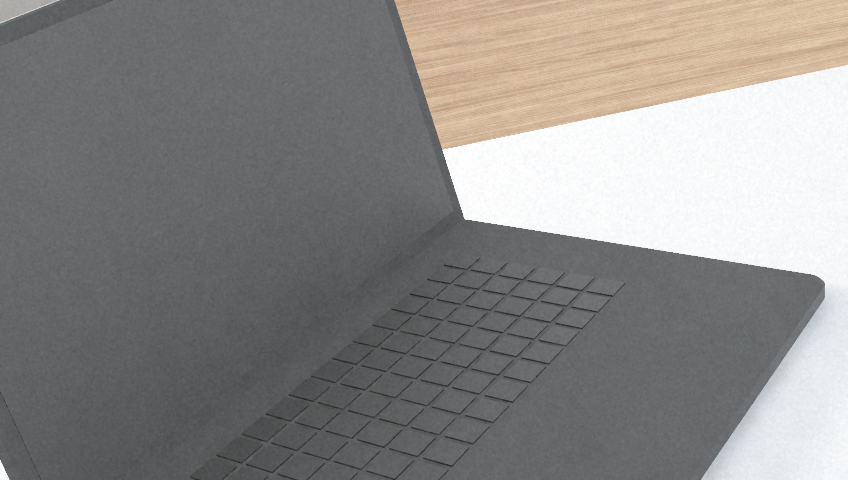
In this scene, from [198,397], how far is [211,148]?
0.127 m

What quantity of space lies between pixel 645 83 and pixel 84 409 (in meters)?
3.259

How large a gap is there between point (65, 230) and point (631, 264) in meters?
0.326

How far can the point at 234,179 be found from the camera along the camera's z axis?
67.9 centimetres

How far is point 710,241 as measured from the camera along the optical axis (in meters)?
0.793

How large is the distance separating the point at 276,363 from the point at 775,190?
35.6 centimetres

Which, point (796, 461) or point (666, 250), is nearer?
point (796, 461)

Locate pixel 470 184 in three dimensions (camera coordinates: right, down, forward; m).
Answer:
(0.033, -0.039, 0.915)

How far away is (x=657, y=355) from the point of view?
0.661 m

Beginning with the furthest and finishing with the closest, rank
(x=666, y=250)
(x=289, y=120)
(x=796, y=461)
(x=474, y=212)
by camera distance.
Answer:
1. (x=474, y=212)
2. (x=666, y=250)
3. (x=289, y=120)
4. (x=796, y=461)

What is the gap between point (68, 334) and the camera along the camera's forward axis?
1.942ft

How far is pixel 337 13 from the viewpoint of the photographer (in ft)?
2.465

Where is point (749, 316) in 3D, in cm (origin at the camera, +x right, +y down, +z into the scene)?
(17.1, 4.0, 68.5)

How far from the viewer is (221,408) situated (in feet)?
2.178

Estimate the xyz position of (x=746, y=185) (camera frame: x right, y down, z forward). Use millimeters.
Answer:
(213, -36, 859)

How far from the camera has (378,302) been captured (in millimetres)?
749

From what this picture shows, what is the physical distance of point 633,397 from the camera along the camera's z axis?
63.0 cm

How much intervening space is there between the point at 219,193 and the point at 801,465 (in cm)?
31.4

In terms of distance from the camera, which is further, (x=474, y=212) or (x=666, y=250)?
(x=474, y=212)

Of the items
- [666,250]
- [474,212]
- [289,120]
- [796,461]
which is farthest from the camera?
[474,212]

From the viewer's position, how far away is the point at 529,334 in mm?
694

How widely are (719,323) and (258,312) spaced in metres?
0.243
